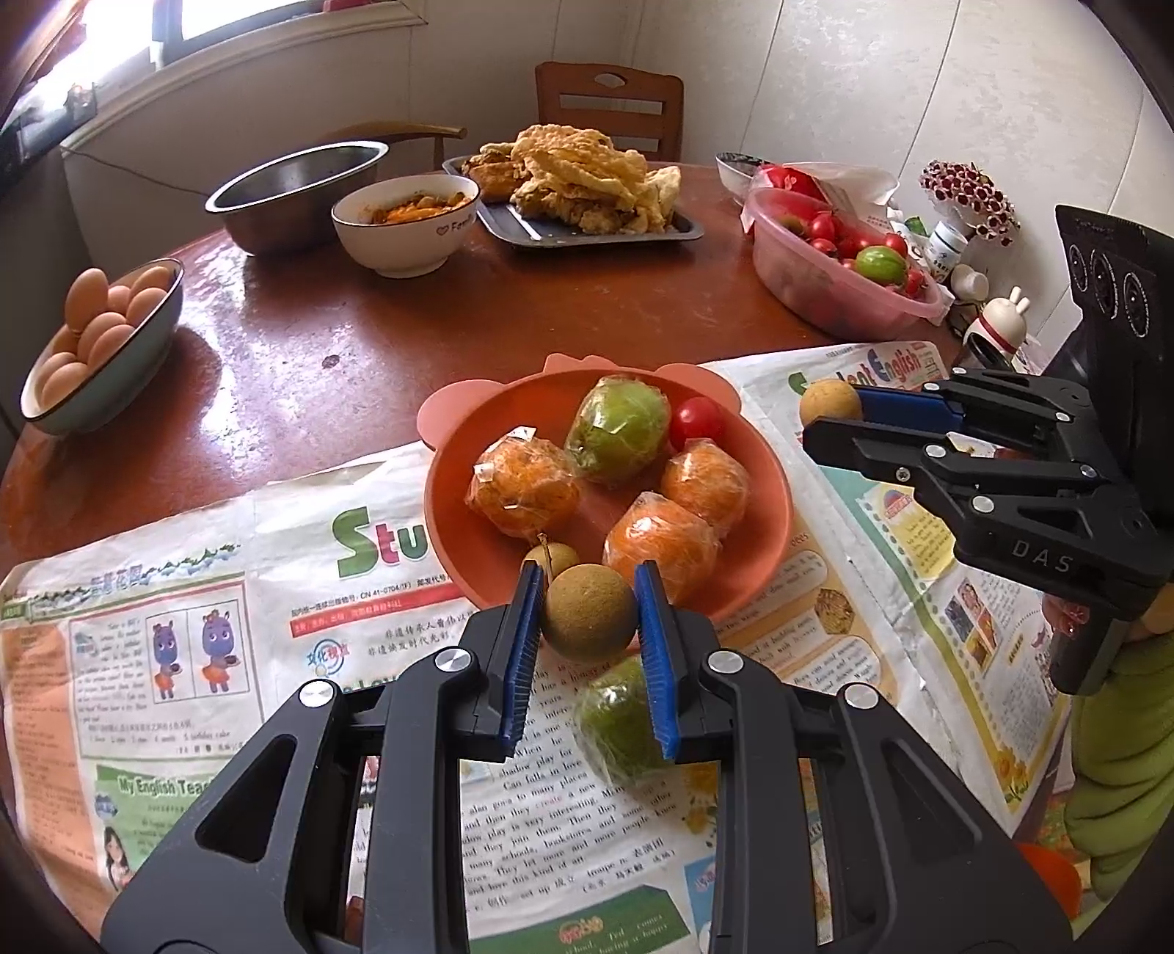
**i need the depth for the cherry tomato**
20.2 centimeters.

**Depth-wise, the brown longan or the wrapped green fruit: which comes first?**
The brown longan.

**Next, the distance between the orange plate located at (469, 544) and the brown longan located at (588, 613).**
7.8 centimeters.

**Measure the width of the wrapped green fruit from the image.**
3.9 centimeters.

**How far off is the orange plate from whoever took this picture?**
16.7 centimeters.

